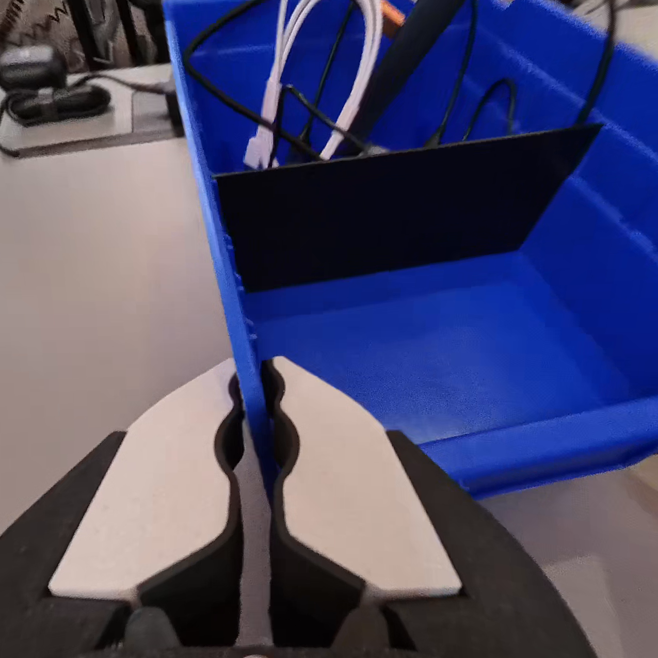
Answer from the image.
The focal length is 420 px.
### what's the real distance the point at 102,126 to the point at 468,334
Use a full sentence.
The point at 468,334 lies at a distance from the point at 102,126 of about 420 mm.

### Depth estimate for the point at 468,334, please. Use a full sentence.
The distance from the camera to the point at 468,334 is 250 mm.

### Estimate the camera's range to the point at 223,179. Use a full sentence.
The camera's distance to the point at 223,179 comes out to 194 mm.

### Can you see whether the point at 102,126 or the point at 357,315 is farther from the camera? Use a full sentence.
Of the pair the point at 102,126 and the point at 357,315, the one farther out is the point at 102,126.

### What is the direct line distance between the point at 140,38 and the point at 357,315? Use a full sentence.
The direct distance between the point at 140,38 and the point at 357,315 works out to 2711 mm.

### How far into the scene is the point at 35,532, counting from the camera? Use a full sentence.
The point at 35,532 appears at a camera distance of 59 mm.

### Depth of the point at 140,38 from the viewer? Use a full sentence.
In camera coordinates, the point at 140,38 has a depth of 2288 mm.

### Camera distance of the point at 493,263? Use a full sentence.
Seen from the camera, the point at 493,263 lies at a depth of 288 mm.

